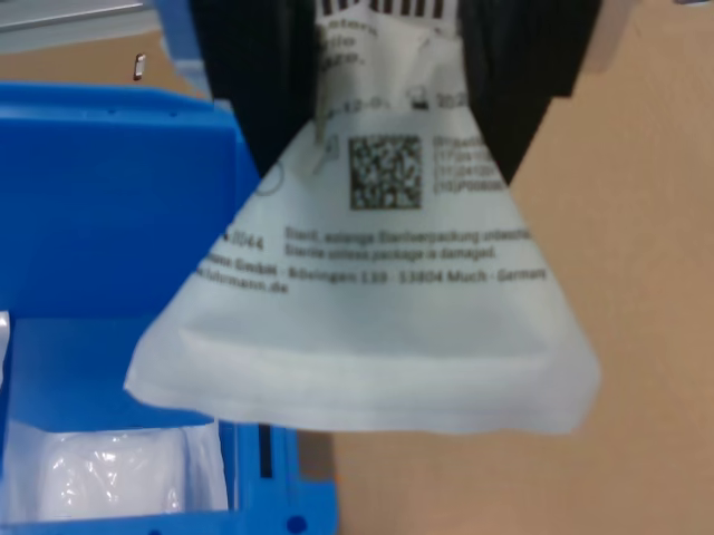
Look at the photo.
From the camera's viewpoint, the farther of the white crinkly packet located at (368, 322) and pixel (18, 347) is pixel (18, 347).
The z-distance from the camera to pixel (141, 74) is 44.5 centimetres.
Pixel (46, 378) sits 29.4 centimetres from the camera.
